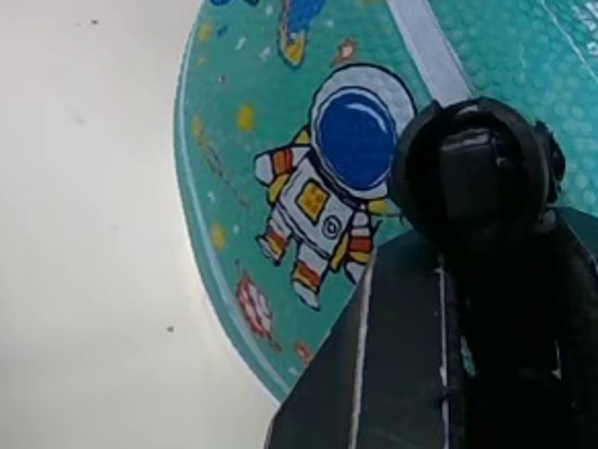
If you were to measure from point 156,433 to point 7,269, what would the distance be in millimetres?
55

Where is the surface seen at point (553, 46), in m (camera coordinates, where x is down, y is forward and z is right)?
(-0.026, 0.110, 0.037)

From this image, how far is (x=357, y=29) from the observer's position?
0.118 meters

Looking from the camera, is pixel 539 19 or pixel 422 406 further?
pixel 539 19

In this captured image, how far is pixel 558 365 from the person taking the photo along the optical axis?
86 mm

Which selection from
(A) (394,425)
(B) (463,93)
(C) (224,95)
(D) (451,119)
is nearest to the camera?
(A) (394,425)

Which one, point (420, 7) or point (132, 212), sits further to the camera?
point (132, 212)

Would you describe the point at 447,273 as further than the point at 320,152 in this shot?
No

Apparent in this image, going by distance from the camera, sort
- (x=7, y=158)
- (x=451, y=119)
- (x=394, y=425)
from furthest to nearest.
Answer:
(x=7, y=158) > (x=451, y=119) > (x=394, y=425)

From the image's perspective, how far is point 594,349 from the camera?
0.069 meters

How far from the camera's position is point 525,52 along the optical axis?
0.360ft

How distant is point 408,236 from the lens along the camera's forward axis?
0.294 feet

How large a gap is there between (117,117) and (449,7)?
14.7 cm

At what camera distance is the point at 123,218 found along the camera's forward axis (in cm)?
22.9

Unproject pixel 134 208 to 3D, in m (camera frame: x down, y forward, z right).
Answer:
(-0.005, 0.232, -0.045)

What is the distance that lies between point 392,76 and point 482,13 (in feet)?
0.054

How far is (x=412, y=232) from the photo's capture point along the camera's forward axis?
90 millimetres

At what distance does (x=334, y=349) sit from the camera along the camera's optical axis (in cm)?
7.3

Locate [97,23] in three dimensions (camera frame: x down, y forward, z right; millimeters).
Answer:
(-61, 251, -60)

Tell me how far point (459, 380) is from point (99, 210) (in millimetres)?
175

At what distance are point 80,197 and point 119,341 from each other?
4.1 centimetres

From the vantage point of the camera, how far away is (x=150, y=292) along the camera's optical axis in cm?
22.4

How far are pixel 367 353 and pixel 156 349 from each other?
0.511 feet
